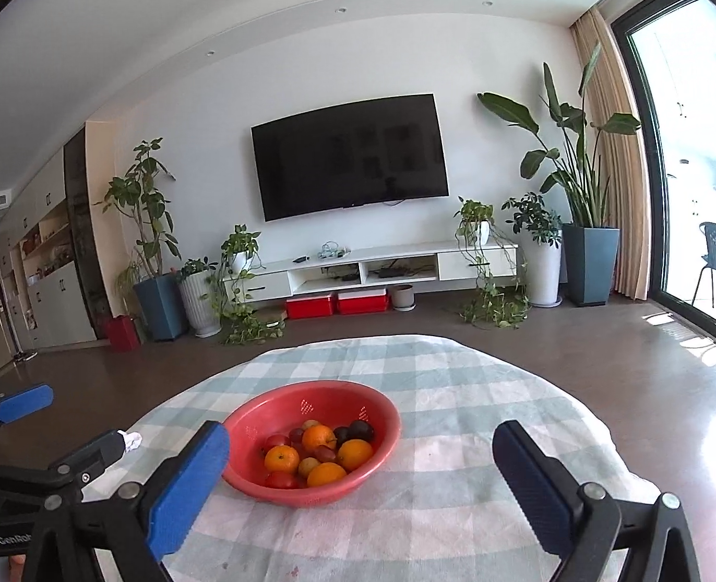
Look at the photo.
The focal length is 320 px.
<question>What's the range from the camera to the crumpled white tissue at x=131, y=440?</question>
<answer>Approx. 1.1 feet</answer>
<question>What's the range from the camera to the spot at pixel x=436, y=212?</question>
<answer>Approx. 7.4 feet</answer>
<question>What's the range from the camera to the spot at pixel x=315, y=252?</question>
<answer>Approx. 8.0 feet</answer>
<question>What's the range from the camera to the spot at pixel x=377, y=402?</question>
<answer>Approx. 1.1 feet</answer>
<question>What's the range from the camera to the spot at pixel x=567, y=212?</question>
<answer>Approx. 6.5 feet</answer>
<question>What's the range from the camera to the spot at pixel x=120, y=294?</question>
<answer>Approx. 8.3 feet</answer>
